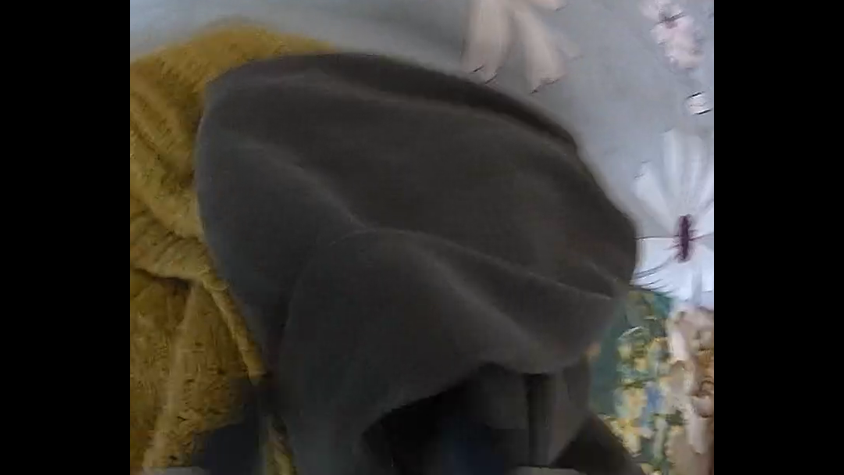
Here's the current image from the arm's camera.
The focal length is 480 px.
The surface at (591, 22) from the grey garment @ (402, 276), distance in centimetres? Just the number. 42.4
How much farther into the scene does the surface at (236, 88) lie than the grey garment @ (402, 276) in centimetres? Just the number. 4.0
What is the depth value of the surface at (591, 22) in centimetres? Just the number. 42.6
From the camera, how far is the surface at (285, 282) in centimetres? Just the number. 12.3
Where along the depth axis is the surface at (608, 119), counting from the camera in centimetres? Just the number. 37.7
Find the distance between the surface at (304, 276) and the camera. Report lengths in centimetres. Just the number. 11.9
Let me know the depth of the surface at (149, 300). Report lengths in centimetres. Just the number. 14.7
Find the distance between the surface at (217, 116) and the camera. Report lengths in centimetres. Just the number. 14.4
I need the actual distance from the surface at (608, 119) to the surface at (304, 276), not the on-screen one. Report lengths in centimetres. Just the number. 33.8
